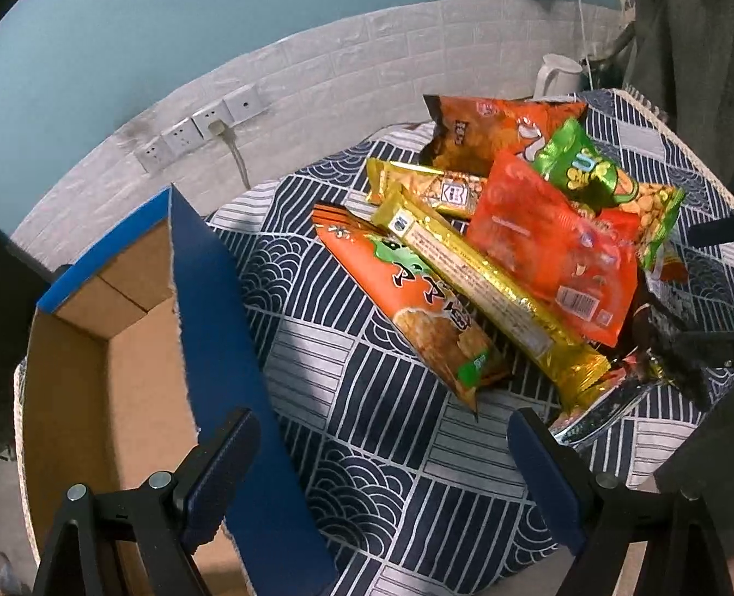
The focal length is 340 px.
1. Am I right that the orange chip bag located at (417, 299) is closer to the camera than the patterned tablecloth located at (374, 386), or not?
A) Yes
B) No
A)
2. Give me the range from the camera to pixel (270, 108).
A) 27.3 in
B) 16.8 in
A)
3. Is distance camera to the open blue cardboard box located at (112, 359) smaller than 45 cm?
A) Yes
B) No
A)
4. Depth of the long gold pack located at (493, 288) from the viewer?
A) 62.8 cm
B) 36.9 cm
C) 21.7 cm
C)
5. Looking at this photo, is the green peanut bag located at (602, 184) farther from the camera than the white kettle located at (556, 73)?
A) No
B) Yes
A)
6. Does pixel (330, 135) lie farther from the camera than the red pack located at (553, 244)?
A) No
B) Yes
B)
